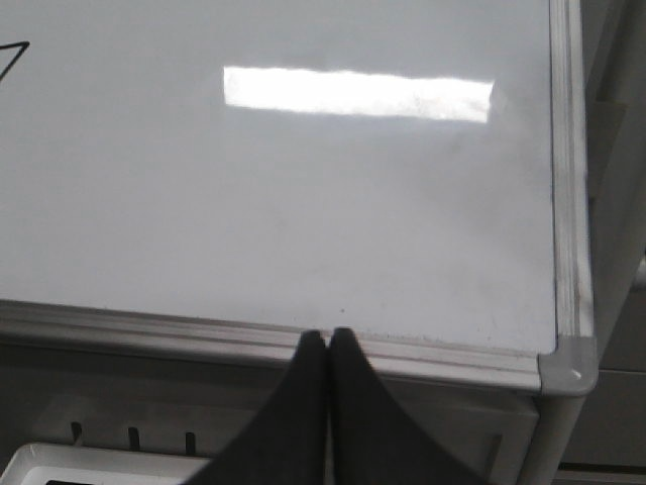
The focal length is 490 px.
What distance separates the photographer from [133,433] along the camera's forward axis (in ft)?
1.167

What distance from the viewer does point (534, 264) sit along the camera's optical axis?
0.924 feet

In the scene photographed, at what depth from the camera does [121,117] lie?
29.4 centimetres

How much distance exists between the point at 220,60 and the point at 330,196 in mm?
110

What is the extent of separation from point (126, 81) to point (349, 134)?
0.138m

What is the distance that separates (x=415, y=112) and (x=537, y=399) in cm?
17.7

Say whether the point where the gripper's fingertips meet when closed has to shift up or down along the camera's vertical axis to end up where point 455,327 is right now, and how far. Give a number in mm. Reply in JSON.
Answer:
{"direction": "down", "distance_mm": 21}

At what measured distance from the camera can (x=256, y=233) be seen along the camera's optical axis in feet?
0.919

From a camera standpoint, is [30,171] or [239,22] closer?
[30,171]

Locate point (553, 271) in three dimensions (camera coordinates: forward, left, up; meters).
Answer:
(0.281, -0.128, -0.022)

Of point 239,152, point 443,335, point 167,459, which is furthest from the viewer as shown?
point 167,459

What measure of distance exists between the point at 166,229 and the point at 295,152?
0.086m

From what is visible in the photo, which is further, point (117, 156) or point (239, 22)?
point (239, 22)

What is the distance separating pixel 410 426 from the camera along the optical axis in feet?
0.245

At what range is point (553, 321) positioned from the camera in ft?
0.898

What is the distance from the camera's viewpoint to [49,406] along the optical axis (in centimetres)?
32.9

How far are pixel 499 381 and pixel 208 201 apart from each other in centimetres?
18.6

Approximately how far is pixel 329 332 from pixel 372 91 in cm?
14.8

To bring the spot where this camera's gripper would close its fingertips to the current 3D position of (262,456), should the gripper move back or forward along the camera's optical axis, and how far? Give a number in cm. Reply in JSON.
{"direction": "back", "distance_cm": 4.9}

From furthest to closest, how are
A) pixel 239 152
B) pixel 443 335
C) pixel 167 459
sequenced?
1. pixel 167 459
2. pixel 239 152
3. pixel 443 335

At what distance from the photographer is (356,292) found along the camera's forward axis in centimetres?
27.4

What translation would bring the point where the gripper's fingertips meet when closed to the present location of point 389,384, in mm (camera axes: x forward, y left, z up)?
(148, -33, -50)

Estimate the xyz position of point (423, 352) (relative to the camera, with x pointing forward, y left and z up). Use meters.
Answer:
(0.267, -0.052, -0.065)

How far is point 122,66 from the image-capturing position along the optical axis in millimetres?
301

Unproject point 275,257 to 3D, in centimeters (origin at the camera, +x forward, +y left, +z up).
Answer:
(27.7, 2.9, -1.4)

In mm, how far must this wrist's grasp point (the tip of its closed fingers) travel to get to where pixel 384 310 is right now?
159

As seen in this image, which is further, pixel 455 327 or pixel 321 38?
pixel 321 38
